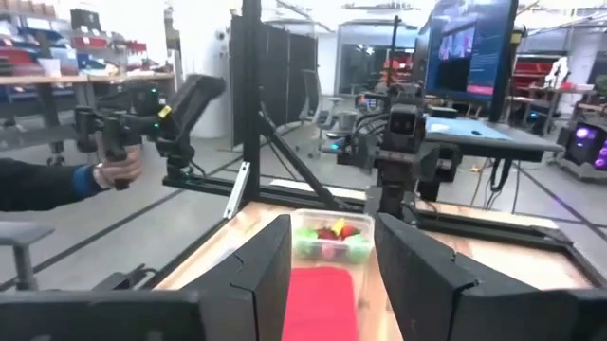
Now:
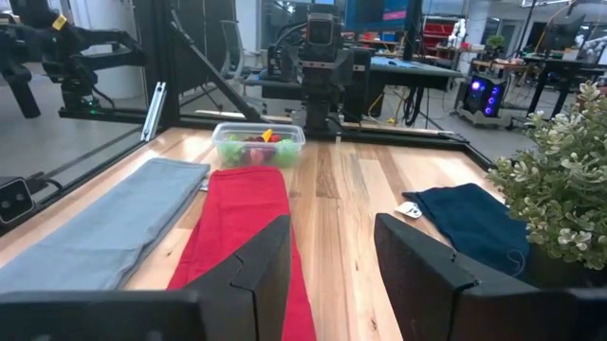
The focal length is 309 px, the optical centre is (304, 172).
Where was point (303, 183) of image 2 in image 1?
[372, 289]
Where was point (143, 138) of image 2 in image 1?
[226, 216]
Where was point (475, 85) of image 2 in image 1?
[581, 133]
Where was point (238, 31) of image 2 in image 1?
[318, 78]
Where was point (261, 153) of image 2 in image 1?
[332, 250]
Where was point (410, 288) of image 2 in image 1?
on the gripper
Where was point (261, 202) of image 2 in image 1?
[329, 315]
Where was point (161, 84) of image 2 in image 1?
[246, 164]
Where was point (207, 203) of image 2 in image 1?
hidden
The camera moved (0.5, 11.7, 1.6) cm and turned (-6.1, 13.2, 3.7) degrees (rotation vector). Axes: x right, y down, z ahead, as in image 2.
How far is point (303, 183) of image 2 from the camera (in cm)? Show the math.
Match in image 1: (372, 289)
Lens distortion: small
Without the rotation = (372, 289) rotated by (6.1, -13.2, -3.7) degrees = (305, 248)
Parallax in y = 248 - 183 = 65 px
Pixels from centre = 248 - 172 = 76 px
Depth = (focal length * move down - pixels from centre * move ahead) / parallax = (309 * 11.7 - 76 * 1.6) / 65 = (3615.3 - 121.6) / 65 = 3493.7 / 65 = 53.7 cm
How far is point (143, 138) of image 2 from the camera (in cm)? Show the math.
Match in image 1: (226, 216)
Lens distortion: small
Without the rotation = (226, 216) rotated by (6.1, -13.2, -3.7) degrees = (148, 193)
Parallax in y = 193 - 138 = 55 px
Pixels from centre = 193 - 172 = 21 px
Depth = (focal length * move down - pixels from centre * move ahead) / parallax = (309 * 11.7 - 21 * 1.6) / 55 = (3615.3 - 33.6) / 55 = 3581.7 / 55 = 65.1 cm
